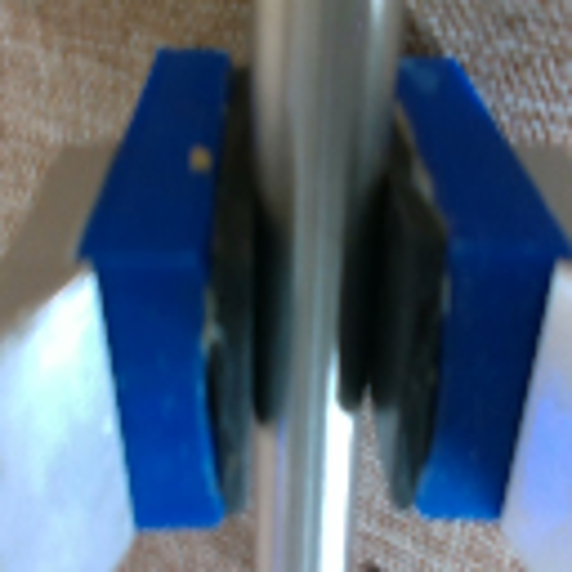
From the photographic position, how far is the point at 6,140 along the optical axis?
13.3 centimetres

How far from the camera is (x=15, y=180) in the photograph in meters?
0.136
